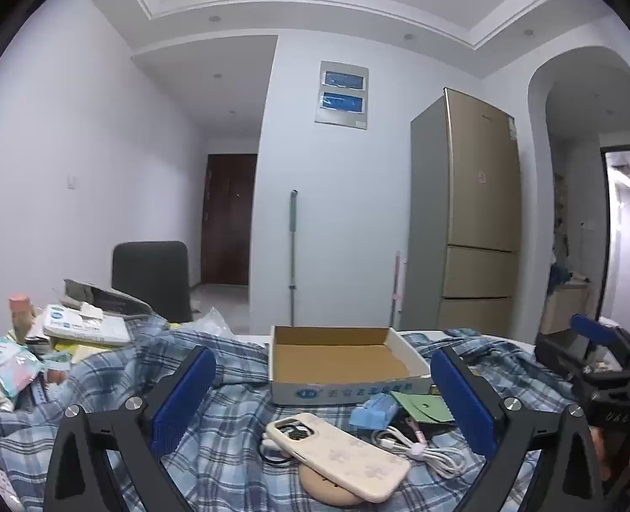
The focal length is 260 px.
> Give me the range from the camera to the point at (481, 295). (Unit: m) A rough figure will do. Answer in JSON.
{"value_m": 1.11}
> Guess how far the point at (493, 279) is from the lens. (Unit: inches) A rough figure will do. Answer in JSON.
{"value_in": 44}
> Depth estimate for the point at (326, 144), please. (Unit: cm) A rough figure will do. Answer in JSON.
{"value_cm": 147}
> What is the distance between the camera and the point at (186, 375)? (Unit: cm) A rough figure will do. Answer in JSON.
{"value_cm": 8}
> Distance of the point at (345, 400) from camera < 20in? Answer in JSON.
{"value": true}
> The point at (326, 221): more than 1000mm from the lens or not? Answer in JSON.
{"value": true}
